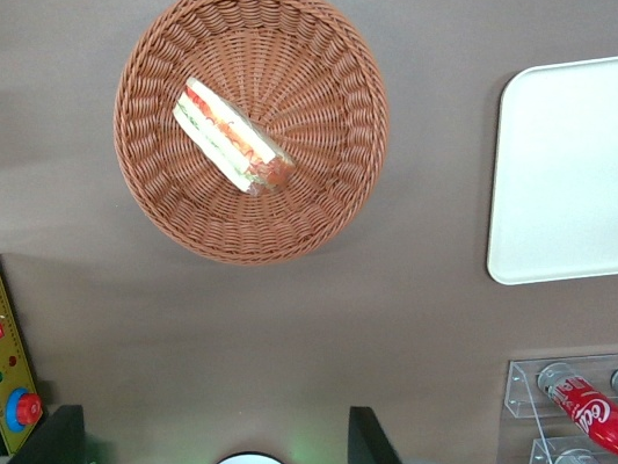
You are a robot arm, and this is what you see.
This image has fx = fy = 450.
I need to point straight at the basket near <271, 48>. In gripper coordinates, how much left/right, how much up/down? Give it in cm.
It's 3.4 centimetres to the right and 23.6 centimetres up in the gripper's frame.
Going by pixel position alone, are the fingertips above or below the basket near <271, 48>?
In the frame, the fingertips are below the basket near <271, 48>.
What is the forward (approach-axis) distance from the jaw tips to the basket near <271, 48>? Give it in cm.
Roughly 37.0 centimetres.
